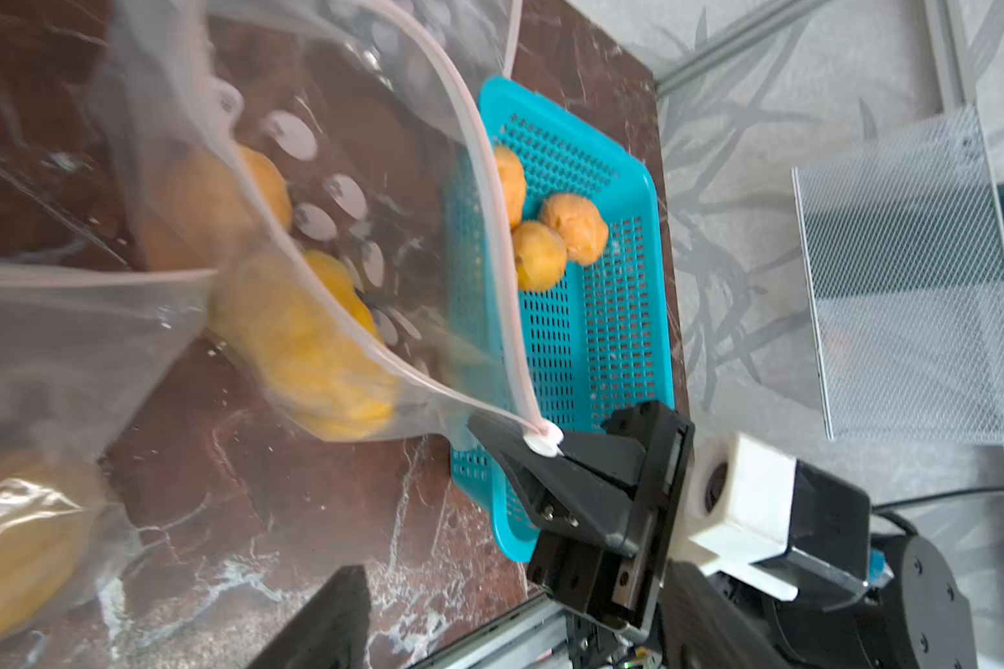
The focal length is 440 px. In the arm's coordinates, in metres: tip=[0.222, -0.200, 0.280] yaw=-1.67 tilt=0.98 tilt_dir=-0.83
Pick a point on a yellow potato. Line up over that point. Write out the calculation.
Yellow potato: pixel (6, 559)
Spot straight below the gripper: (224, 486)
Gap right in the picture ≈ -0.086 m
Gap up in the picture ≈ -0.016 m
Picture right, in the arm's axes = (cos(yaw), sin(yaw)) = (cos(-1.67), sin(-1.67)) = (-0.099, -0.995)
Picture up, in the arm's axes = (-sin(yaw), cos(yaw)) = (0.995, -0.099)
Move = gap right · picture right + gap up · picture up = -0.086 · (-0.099, -0.995) + (-0.016) · (0.995, -0.099) = (-0.007, 0.087) m
New position = tip + move = (0.222, -0.200) + (-0.007, 0.087) = (0.215, -0.113) m
Length of the move = √((-0.007)² + 0.087²) = 0.087 m
Lined up before moving (within 0.02 m)? 0.087 ≥ 0.02, so no
